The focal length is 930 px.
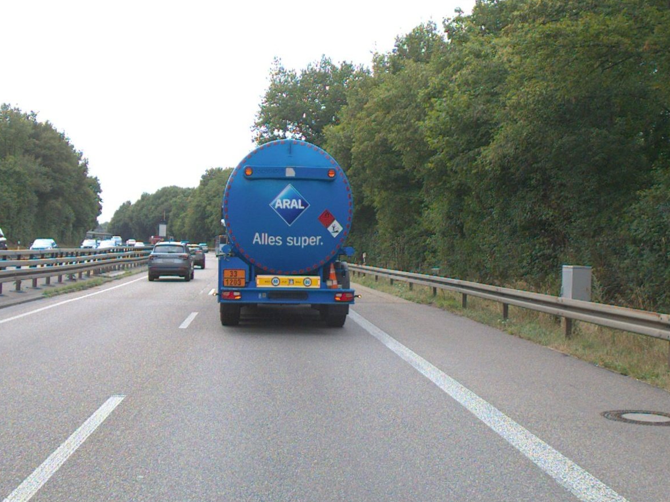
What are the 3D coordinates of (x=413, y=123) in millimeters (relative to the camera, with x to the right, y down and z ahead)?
(3181, -4952, 37852)

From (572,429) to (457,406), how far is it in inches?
55.7

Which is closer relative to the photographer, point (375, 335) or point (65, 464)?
point (65, 464)

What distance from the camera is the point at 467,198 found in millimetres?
36448

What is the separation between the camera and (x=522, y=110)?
26.0 meters

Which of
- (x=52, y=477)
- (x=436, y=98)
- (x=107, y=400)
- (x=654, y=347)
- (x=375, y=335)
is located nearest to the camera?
(x=52, y=477)

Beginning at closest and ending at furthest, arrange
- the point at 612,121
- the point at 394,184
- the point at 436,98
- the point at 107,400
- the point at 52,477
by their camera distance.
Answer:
the point at 52,477, the point at 107,400, the point at 612,121, the point at 436,98, the point at 394,184

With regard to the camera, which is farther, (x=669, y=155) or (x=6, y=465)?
(x=669, y=155)

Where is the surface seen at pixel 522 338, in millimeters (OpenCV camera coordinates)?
(3349, 1483, 16700)

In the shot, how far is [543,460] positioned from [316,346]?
8.19m

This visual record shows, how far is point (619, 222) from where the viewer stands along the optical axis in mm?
22459

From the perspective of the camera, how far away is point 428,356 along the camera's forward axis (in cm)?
1371

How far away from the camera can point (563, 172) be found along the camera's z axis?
28221mm

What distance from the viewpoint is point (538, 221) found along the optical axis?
27.5 meters

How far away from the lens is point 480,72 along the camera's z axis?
31020mm

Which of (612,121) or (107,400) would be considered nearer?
(107,400)

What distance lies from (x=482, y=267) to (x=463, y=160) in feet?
22.0

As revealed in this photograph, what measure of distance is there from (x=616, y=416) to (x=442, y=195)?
103 ft

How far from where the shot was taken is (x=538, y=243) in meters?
27.0

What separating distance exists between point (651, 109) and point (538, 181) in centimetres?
372

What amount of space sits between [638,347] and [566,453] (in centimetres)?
779

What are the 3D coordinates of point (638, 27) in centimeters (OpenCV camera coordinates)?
(647, -454, 2002)

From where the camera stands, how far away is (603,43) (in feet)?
59.9
